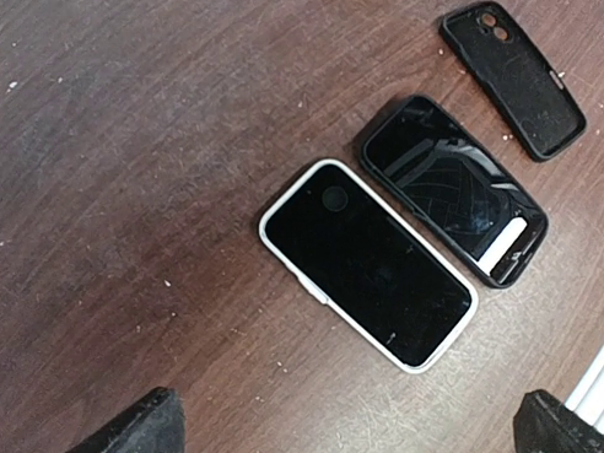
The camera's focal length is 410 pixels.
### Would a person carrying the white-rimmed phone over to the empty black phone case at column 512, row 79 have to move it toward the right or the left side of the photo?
Right.

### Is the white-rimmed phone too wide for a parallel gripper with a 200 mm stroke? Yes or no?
No.

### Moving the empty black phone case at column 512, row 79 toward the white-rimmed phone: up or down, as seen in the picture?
Down.

